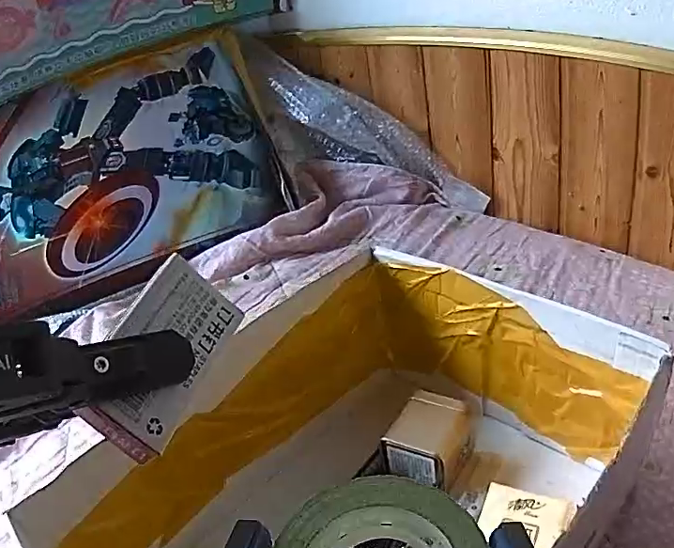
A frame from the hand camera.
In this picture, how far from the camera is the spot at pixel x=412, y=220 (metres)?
0.692
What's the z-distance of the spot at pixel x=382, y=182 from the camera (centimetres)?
73.6
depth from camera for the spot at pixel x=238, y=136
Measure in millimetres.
725
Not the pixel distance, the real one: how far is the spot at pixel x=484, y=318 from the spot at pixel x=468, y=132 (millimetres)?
381
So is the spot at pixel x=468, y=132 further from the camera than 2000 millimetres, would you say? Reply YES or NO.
NO
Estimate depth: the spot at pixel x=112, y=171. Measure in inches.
27.3
